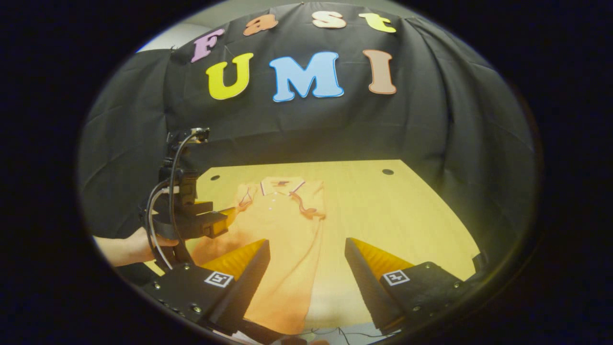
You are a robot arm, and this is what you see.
(1) Which one's nearer, the spot at (251, 76) or the spot at (383, 238)?
Solution: In the depth comparison of the spot at (251, 76) and the spot at (383, 238), the closer one is the spot at (383, 238).
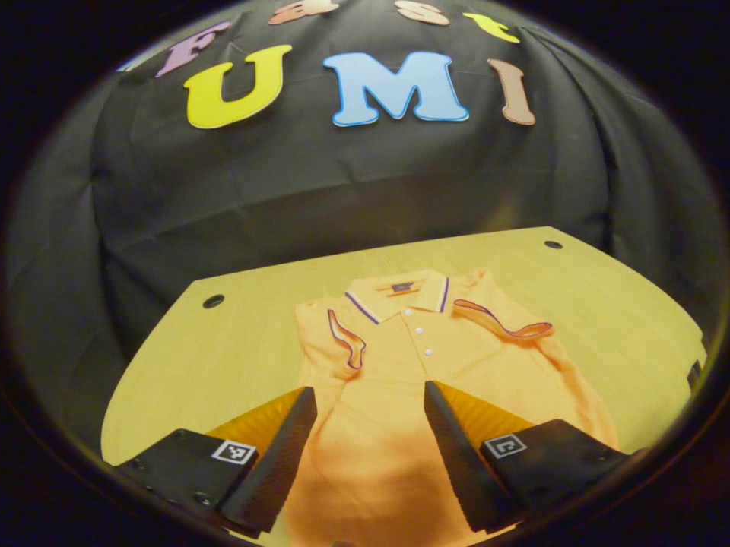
(2) Which one's nearer, the spot at (455, 188) or the spot at (355, 411)?
Solution: In the depth comparison of the spot at (455, 188) and the spot at (355, 411), the closer one is the spot at (355, 411).
